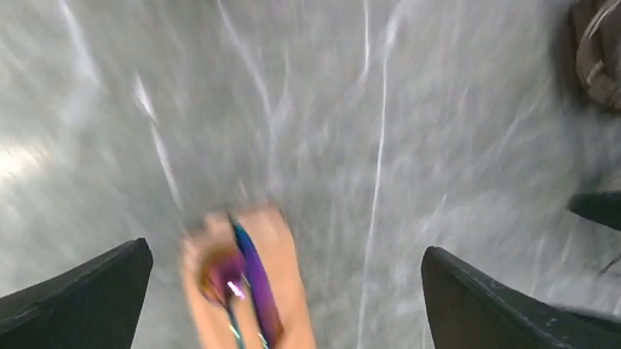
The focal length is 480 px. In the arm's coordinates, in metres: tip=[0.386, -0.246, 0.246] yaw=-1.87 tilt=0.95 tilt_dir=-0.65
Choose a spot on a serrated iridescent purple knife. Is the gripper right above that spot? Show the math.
Serrated iridescent purple knife: at (269, 320)
Spot straight below the gripper: (163, 214)
Error right in the picture ≈ 0.081 m
Error up in the picture ≈ -0.086 m
Picture right, in the arm's axes = (cos(yaw), sin(yaw)) = (cos(-1.87), sin(-1.87)) = (-0.295, -0.956)
Picture up, in the arm's axes = (-sin(yaw), cos(yaw)) = (0.956, -0.295)
Move = error right * picture right + error up * picture up = 0.081 * (-0.295, -0.956) + (-0.086) * (0.956, -0.295) = (-0.106, -0.052) m
Target = tip + move = (0.386, -0.246) + (-0.106, -0.052) = (0.280, -0.298) m
Length of the move = sqrt((-0.106)^2 + (-0.052)^2) = 0.118 m
Lined up (within 0.02 m)? 0.118 >= 0.02, so no
